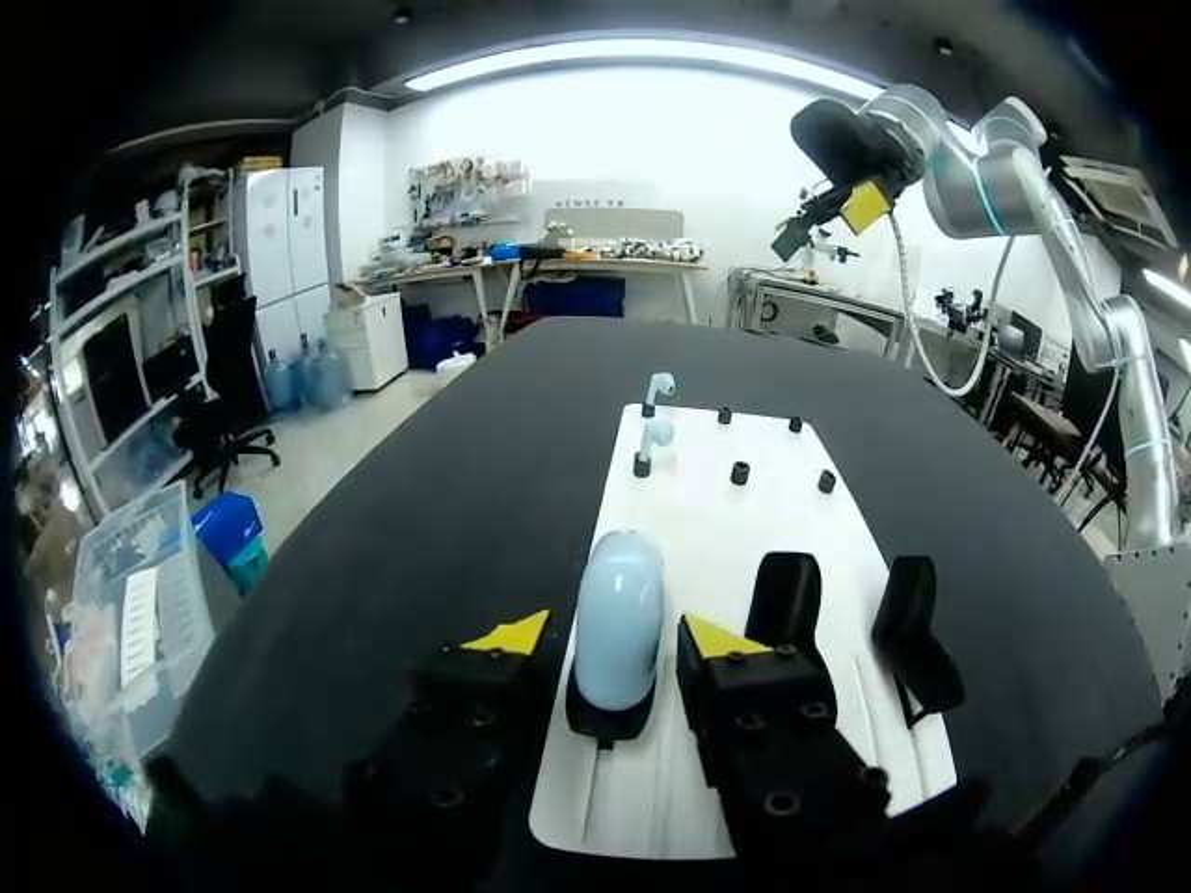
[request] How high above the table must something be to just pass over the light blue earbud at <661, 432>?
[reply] Its top is 41 mm up.
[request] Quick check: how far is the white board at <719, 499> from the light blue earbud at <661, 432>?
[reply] Estimated: 51 mm.
